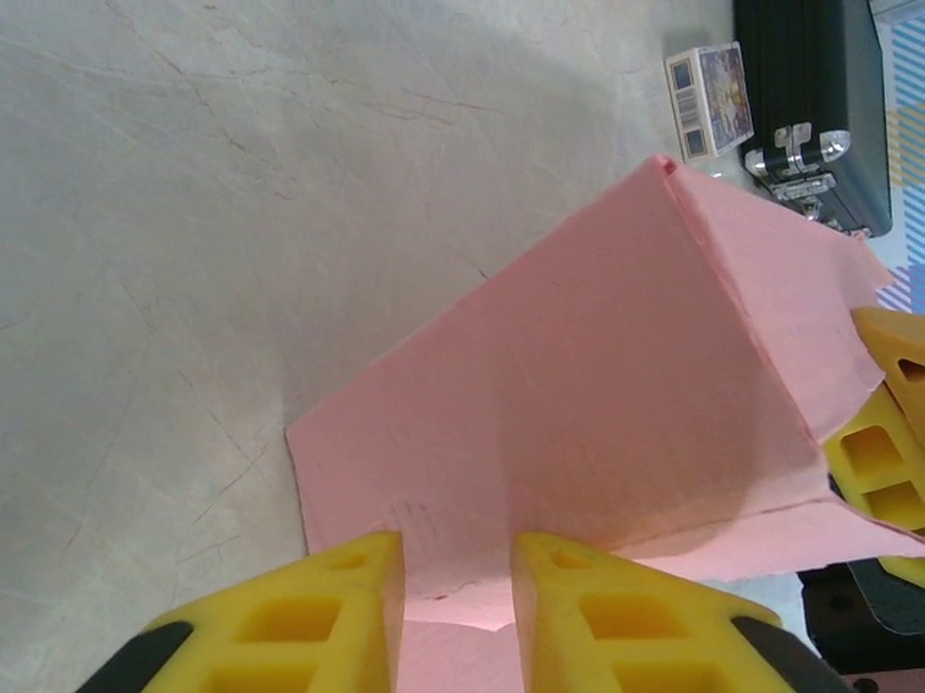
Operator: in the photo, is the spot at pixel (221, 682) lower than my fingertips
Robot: yes
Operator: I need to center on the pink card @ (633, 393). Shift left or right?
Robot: right
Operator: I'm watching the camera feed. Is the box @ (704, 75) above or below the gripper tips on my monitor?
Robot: above
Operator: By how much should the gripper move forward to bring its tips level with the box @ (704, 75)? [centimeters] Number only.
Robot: 27.8
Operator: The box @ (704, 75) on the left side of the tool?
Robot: no
